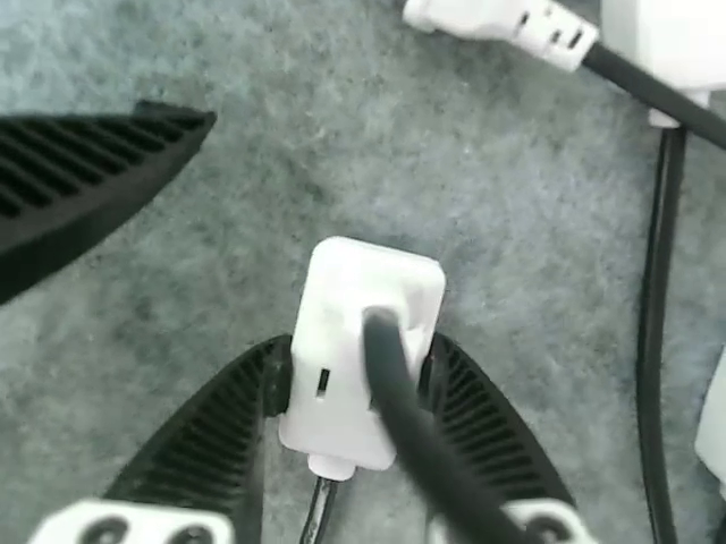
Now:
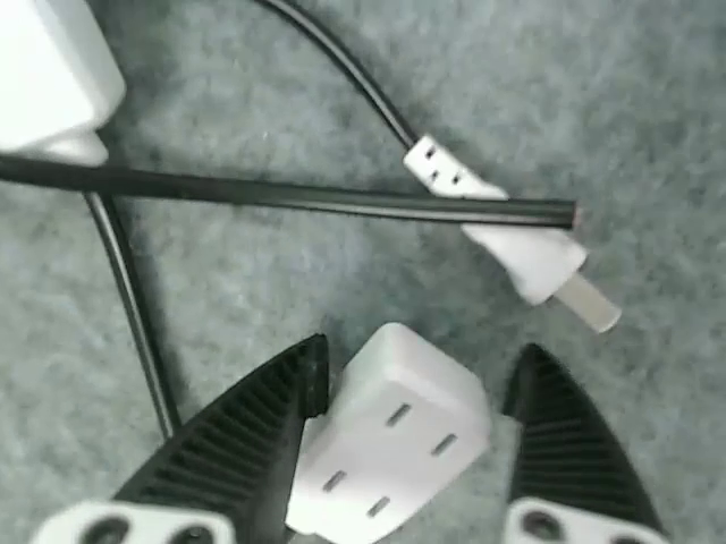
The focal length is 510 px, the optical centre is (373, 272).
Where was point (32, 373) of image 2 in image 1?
[530, 302]
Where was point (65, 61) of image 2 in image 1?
out of view
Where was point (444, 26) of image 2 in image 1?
out of view
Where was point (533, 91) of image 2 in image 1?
out of view
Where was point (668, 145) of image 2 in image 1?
out of view
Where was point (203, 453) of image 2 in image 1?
on the gripper
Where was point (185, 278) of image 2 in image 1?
[700, 241]
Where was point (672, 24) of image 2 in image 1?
out of view
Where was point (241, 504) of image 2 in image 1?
on the gripper
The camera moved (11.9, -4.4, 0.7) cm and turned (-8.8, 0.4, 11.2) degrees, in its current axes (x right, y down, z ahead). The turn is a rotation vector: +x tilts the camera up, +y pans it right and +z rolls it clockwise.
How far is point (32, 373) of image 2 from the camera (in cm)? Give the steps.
Same point in image 1: (530, 302)
Lens distortion: small
Without the rotation = (530, 302) rotated by (8.8, -0.4, -11.2) degrees = (522, 193)
Shift in x = 522 - 32 = 490 px
Pixels from centre = 522 - 373 = 149 px
Depth = (focal length · move right - pixels from centre · move ahead) / shift = (510 · 11.9 - 149 · 0.7) / 490 = (6069 - 104.3) / 490 = 5964.7 / 490 = 12.2 cm
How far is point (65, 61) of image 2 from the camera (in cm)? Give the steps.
Same point in image 1: out of view, so can't triangulate
Estimated depth ≈ 8.7 cm
